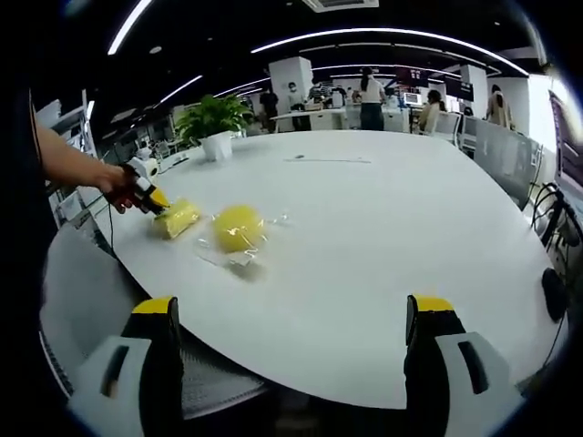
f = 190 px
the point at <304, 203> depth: 15 inches
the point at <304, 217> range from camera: 13 inches
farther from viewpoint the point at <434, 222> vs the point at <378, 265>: the point at <434, 222>
